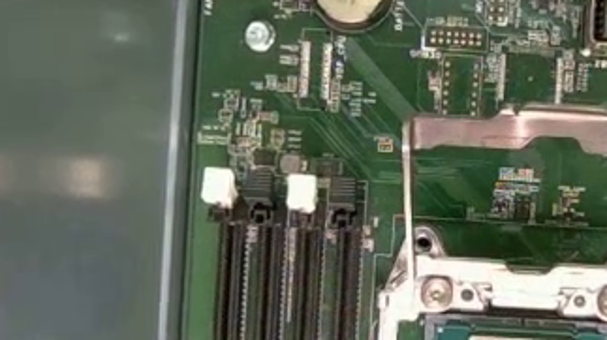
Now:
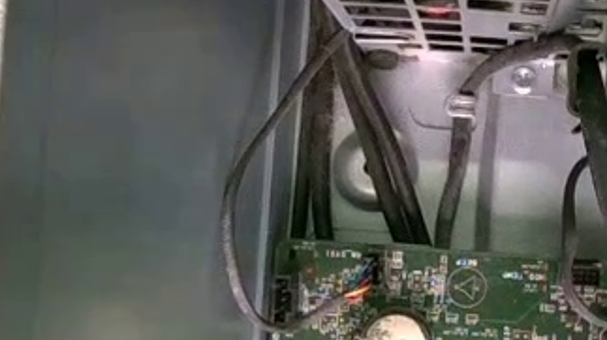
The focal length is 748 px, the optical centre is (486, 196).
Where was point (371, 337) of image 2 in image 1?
out of view
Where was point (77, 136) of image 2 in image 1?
out of view
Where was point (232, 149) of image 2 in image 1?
out of view
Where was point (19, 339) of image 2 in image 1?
out of view
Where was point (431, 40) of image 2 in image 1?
out of view
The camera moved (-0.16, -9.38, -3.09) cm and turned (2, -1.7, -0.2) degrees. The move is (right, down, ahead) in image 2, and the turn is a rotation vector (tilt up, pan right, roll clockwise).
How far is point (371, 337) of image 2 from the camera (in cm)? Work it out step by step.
Match in image 1: out of view, so can't triangulate
Estimated depth ≈ 22.5 cm
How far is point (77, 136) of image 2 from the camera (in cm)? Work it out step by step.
Match in image 1: out of view, so can't triangulate
Estimated depth ≈ 11.2 cm
